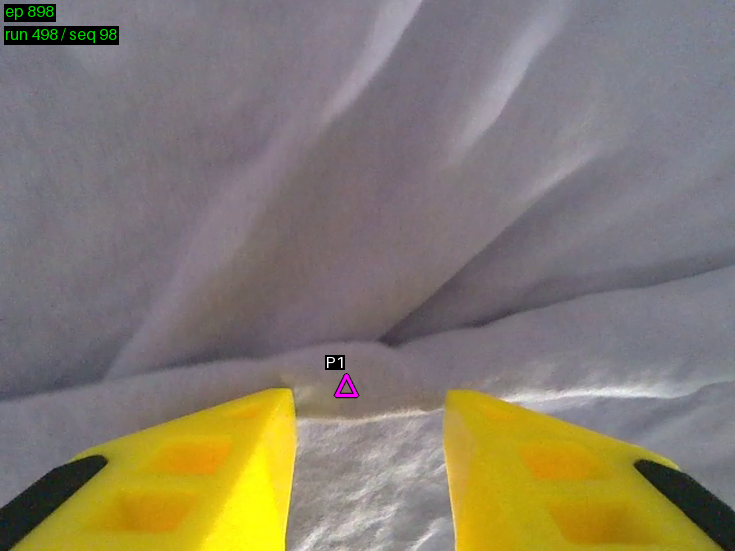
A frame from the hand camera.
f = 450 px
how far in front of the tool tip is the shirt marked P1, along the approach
Around 0.007 m.
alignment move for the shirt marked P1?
Left 0.005 m / up 0.001 m.
